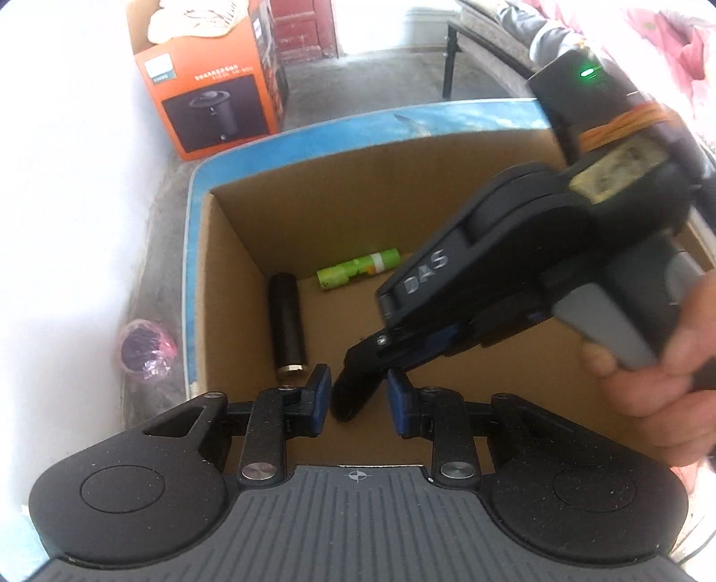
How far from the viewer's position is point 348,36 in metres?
1.408

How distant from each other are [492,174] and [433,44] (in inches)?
73.48

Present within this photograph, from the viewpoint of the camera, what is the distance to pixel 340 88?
4.256 feet

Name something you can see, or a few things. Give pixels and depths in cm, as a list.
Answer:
- open cardboard box (358, 202): 20.9 cm
- black cylinder (288, 323): 22.8 cm
- orange product carton (215, 103): 92.8 cm
- green tube (358, 269): 24.8 cm

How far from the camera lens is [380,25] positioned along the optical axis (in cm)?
136.5

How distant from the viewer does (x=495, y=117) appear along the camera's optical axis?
37.4 centimetres

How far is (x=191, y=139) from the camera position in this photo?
103.6cm

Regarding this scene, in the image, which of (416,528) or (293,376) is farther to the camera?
(293,376)

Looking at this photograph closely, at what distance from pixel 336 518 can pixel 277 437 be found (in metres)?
0.033

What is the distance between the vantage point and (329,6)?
1.224 m

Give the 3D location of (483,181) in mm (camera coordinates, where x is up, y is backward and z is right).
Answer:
(80, -216, 87)

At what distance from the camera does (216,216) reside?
0.172m

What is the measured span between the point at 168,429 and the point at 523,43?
887mm

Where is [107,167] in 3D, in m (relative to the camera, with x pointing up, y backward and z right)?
(0.375, -0.727, -0.739)

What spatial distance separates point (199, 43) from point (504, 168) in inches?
40.17

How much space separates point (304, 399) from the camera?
0.103 m

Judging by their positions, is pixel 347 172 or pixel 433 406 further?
pixel 347 172

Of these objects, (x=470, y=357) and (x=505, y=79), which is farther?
(x=505, y=79)
